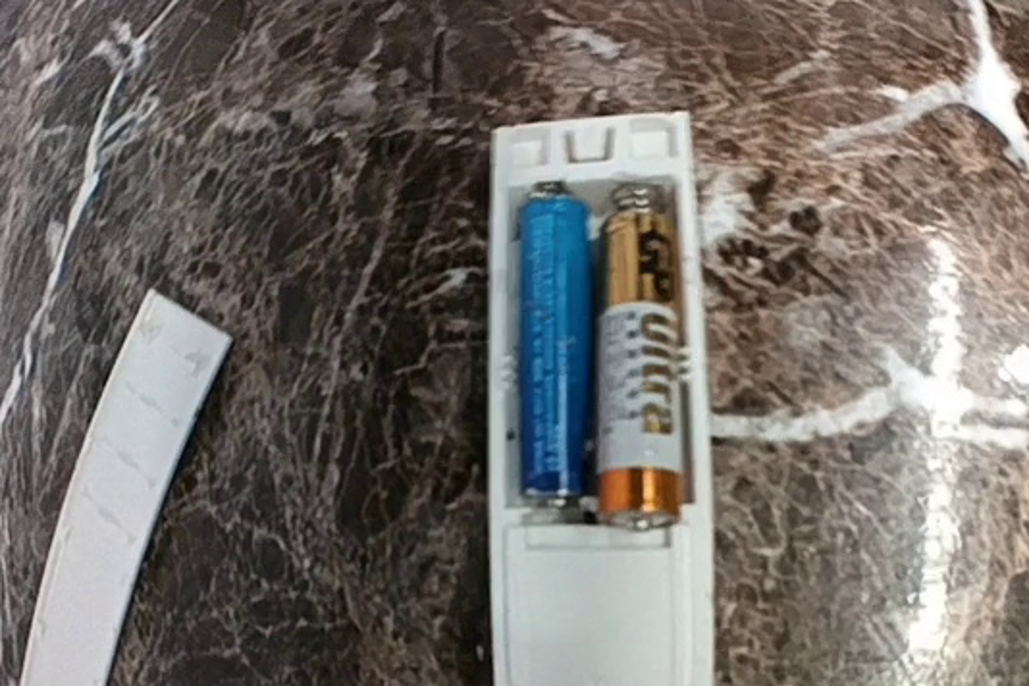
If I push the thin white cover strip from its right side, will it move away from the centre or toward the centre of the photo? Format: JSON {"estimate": "away from the centre"}
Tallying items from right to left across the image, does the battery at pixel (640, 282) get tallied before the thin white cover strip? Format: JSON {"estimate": "yes"}
